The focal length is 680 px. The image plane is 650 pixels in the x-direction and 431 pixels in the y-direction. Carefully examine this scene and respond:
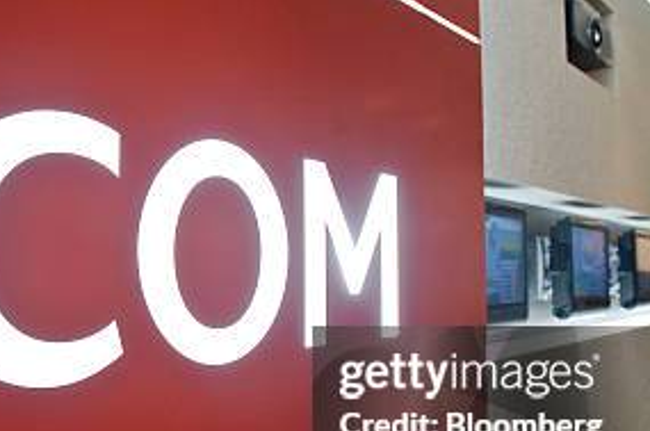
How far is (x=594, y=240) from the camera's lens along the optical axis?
10.2ft

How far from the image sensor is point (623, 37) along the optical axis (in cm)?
341

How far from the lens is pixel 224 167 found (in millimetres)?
1030

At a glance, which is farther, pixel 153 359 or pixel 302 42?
pixel 302 42

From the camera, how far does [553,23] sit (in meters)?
2.49

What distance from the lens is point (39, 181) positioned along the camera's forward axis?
2.45ft

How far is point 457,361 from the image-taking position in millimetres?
1706

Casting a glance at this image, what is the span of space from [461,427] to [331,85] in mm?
902

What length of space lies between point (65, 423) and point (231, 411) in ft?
1.02

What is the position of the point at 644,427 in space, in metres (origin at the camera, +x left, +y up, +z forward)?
(-1.35, -0.93, 3.28)

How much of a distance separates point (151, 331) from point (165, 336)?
3 cm

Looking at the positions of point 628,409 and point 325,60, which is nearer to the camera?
point 325,60

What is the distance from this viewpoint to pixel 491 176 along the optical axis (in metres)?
2.00

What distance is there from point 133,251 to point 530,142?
1647 mm

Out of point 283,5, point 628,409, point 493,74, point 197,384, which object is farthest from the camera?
point 628,409

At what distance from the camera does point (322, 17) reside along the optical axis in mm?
1309

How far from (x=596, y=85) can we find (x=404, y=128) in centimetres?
167

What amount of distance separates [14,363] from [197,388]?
309mm

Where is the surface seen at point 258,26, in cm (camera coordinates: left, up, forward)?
(12, 31, 114)

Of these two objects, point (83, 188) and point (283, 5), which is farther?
point (283, 5)

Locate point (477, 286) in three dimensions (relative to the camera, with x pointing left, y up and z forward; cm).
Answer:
(-37, -18, 184)

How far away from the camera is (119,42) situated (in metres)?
0.87

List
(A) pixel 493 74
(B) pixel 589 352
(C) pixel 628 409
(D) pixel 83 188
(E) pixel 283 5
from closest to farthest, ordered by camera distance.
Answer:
(D) pixel 83 188
(E) pixel 283 5
(A) pixel 493 74
(B) pixel 589 352
(C) pixel 628 409
